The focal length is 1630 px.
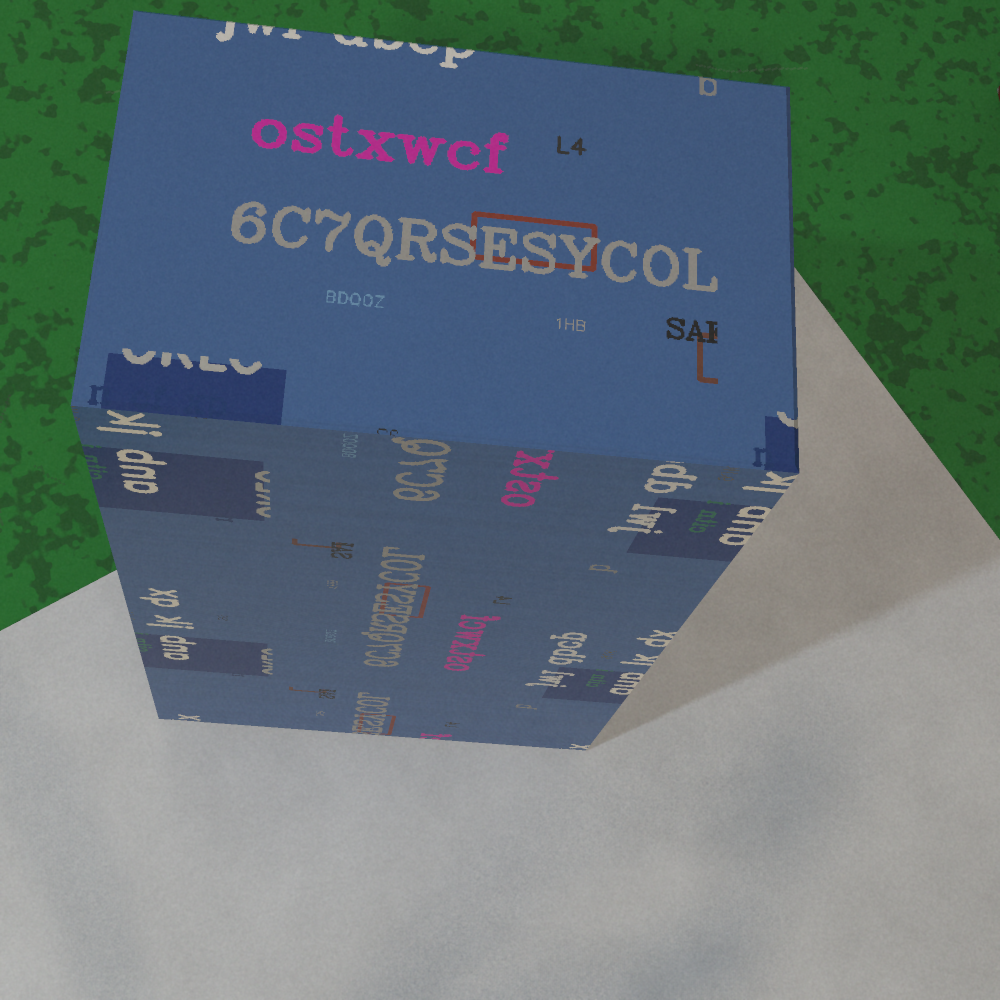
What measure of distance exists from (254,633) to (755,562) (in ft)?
0.460

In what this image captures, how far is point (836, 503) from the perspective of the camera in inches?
15.45

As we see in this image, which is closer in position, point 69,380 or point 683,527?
point 683,527

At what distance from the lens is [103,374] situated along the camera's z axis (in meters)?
0.205

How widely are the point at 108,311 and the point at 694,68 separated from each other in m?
0.265

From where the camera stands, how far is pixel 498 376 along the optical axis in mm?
212

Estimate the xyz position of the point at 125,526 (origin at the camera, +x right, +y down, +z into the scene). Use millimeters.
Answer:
(-56, 4, 243)

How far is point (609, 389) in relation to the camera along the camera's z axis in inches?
8.39

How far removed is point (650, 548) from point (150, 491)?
7.3 cm

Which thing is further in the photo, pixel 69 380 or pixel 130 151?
pixel 69 380

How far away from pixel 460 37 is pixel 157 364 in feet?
0.817

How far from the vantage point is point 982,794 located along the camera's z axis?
37.0cm

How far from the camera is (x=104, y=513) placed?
23.8cm

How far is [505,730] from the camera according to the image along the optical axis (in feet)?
1.141

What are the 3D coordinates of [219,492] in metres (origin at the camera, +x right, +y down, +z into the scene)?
(-0.039, -0.001, 0.229)

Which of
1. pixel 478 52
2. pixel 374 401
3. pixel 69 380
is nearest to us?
pixel 374 401

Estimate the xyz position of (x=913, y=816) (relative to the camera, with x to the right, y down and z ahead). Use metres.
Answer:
(0.093, 0.071, 0.366)

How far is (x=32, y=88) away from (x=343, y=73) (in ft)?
0.689

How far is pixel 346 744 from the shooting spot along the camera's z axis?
1.168ft

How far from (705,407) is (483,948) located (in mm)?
171

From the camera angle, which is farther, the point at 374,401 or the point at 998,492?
the point at 998,492

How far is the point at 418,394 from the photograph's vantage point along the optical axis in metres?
0.209

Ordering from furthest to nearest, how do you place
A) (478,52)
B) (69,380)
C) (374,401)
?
(69,380) > (478,52) > (374,401)
